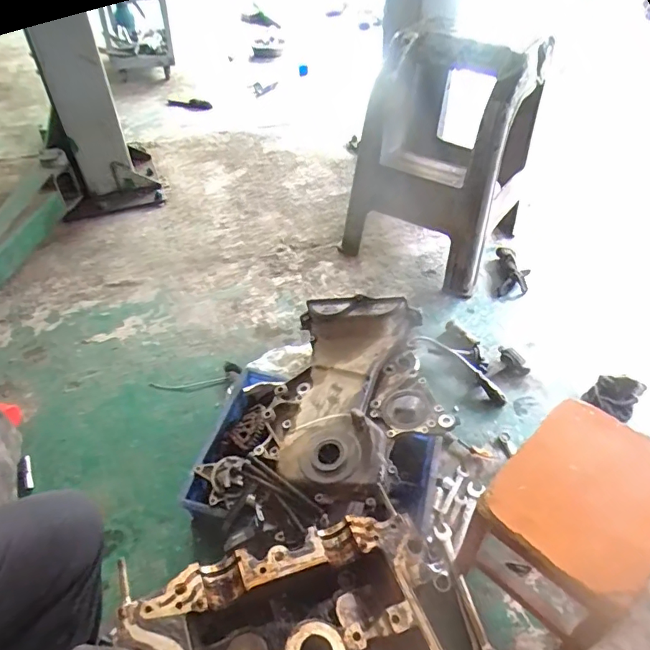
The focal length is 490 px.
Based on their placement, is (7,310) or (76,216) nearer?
(7,310)

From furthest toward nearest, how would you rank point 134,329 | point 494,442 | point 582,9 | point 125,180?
point 125,180
point 582,9
point 134,329
point 494,442

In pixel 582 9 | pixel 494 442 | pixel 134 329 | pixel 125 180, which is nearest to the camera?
pixel 494 442

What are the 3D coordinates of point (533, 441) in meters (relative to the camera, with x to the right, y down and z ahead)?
(0.350, 0.195, 0.818)

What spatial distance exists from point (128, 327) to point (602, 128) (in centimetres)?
143.2

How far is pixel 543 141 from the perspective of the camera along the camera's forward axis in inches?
55.72

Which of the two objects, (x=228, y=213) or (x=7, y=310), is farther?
(x=228, y=213)

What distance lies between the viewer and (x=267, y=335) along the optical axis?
1.290 metres

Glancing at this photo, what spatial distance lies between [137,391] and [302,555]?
0.855m

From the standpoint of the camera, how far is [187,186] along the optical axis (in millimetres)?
1857

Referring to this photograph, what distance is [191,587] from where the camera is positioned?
35.1cm

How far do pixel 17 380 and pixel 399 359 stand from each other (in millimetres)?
871

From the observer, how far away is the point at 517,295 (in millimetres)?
1381

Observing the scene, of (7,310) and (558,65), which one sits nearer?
(7,310)

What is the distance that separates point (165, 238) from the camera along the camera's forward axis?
62.17 inches

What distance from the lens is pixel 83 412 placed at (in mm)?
1073

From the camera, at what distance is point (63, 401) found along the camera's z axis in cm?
107.0

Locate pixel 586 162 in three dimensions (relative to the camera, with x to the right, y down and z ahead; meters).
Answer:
(0.770, -0.480, 1.442)

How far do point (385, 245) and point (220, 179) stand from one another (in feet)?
2.543

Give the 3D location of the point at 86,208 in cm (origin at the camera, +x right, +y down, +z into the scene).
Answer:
(-74.4, -36.4, 152.3)

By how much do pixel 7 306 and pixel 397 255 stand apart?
1.088 metres

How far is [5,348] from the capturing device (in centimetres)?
120.3

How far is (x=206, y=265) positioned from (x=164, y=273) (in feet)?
0.419
